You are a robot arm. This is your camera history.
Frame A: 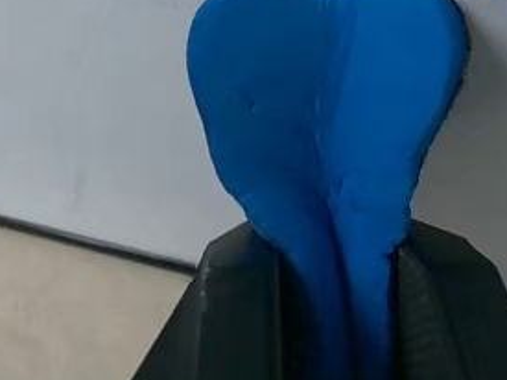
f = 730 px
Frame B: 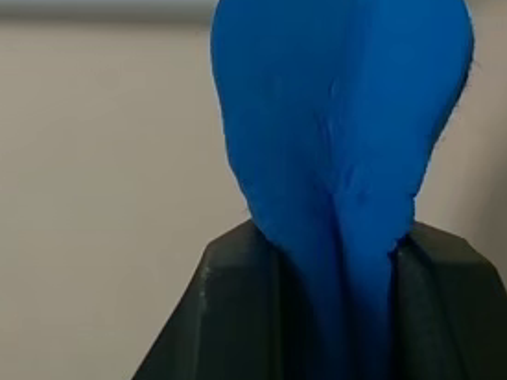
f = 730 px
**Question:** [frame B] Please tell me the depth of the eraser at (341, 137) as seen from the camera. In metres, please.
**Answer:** 0.091 m

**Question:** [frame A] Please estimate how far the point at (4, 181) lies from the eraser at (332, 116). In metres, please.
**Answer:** 0.100 m

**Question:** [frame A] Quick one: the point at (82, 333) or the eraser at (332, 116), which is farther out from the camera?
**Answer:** the point at (82, 333)

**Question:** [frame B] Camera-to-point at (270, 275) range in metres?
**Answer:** 0.075 m

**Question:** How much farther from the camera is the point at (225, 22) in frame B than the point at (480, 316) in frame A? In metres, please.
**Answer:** 0.022 m

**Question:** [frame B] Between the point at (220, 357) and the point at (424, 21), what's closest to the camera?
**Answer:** the point at (220, 357)

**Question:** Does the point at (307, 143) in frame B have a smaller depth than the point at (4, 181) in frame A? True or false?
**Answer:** true

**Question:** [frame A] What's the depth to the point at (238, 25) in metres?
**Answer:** 0.090 m

